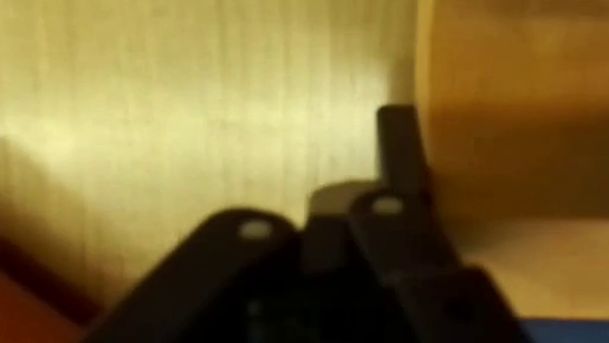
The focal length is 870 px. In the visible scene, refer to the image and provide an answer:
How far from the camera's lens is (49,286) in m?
0.224

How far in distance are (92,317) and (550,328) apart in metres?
0.122

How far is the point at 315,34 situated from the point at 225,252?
7.5cm

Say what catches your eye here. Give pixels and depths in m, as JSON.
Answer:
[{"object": "cream block", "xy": [551, 94], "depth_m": 0.139}]

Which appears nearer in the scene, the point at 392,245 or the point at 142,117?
the point at 392,245

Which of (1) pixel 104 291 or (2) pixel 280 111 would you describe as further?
(1) pixel 104 291

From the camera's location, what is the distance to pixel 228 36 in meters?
0.181

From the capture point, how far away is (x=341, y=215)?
132 millimetres

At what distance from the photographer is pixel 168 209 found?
207mm

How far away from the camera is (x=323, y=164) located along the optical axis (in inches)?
7.63

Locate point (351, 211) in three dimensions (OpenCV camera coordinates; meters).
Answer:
(0.007, 0.006, 0.125)

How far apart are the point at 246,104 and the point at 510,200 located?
0.071 meters

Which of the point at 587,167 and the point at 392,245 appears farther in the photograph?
the point at 587,167

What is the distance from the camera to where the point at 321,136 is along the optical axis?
190 mm

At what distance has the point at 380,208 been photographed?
12.5 centimetres

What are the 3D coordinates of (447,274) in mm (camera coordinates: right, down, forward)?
(17, 12, 103)

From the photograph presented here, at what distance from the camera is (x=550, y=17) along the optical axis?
0.435 feet

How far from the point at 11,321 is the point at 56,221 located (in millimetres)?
25
